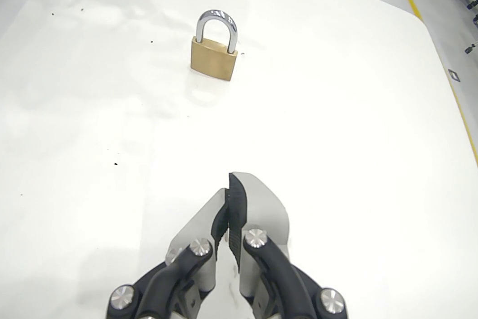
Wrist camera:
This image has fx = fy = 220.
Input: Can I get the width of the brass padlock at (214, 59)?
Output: 4.2 cm
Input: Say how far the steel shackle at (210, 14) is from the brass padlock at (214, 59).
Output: 3.7 cm
